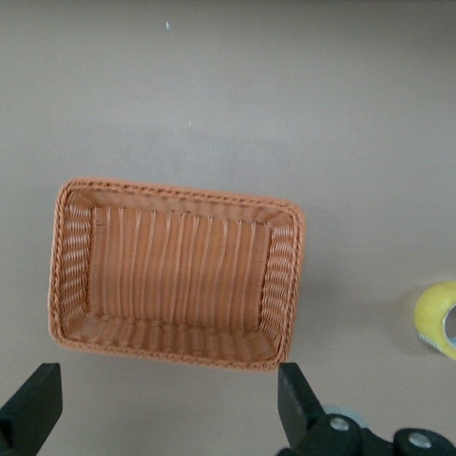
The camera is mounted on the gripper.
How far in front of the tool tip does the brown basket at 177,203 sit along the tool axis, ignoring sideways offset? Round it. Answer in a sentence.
The along-axis distance from the fingertips to the brown basket at 177,203 works out to 37 cm.
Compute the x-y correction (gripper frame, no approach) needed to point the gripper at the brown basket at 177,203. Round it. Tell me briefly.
You'd move 1 cm to the left and 7 cm up.
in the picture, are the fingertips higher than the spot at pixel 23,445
Yes.
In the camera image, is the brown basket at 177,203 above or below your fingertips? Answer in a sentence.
The brown basket at 177,203 appears above the fingertips in the camera image.
